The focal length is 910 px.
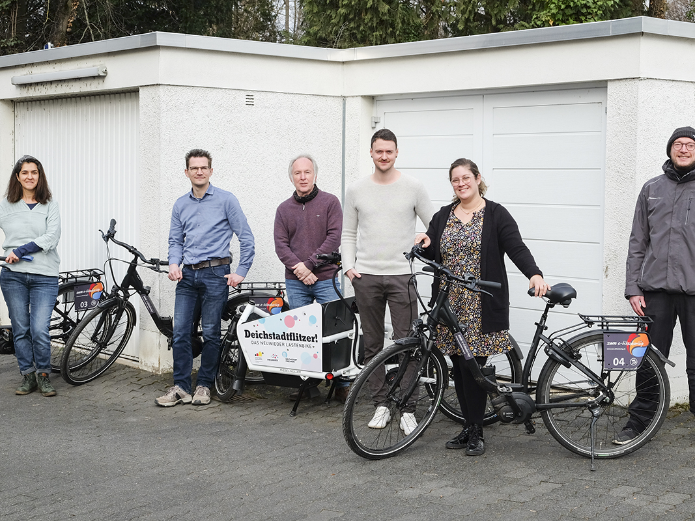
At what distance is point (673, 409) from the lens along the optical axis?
6.75m

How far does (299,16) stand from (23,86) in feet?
78.6

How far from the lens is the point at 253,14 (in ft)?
82.6

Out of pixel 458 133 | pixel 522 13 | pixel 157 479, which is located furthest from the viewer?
pixel 522 13

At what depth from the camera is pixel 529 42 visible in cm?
714

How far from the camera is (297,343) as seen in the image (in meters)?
6.78

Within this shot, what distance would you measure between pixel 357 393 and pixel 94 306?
339 centimetres

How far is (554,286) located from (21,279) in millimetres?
4379

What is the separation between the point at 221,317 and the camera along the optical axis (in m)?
7.28

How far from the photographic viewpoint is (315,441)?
6170mm

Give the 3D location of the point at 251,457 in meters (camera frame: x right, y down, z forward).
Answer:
(-0.61, 1.26, 5.85)

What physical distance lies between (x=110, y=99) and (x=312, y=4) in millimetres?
14072

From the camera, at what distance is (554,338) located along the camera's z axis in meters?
5.64

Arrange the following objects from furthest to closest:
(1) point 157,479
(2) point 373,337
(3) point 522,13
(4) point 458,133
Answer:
1. (3) point 522,13
2. (4) point 458,133
3. (2) point 373,337
4. (1) point 157,479

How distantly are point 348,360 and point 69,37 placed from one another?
16854 millimetres

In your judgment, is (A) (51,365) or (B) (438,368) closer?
(B) (438,368)

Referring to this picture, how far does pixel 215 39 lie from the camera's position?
788 cm

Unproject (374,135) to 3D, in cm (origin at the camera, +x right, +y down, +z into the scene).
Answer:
(18, -85, 620)

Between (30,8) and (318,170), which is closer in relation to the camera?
(318,170)

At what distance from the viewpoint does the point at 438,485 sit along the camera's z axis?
5.24m

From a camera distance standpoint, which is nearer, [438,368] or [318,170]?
[438,368]

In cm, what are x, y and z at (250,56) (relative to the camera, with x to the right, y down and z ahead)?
(-86, -182, 814)

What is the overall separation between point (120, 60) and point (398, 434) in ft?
14.5
